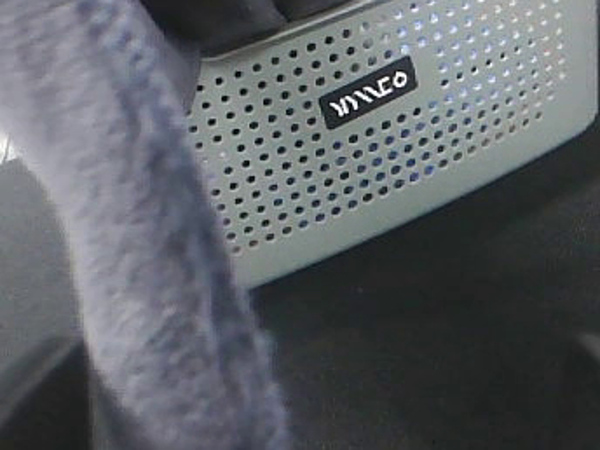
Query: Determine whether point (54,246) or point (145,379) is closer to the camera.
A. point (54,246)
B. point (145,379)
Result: B
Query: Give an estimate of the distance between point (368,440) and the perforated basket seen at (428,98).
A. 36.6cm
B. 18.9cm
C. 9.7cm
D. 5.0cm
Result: B
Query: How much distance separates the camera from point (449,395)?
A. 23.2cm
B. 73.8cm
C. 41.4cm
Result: C
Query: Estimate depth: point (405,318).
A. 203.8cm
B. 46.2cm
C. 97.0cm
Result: B
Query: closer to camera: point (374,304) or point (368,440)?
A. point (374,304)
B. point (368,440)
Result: B
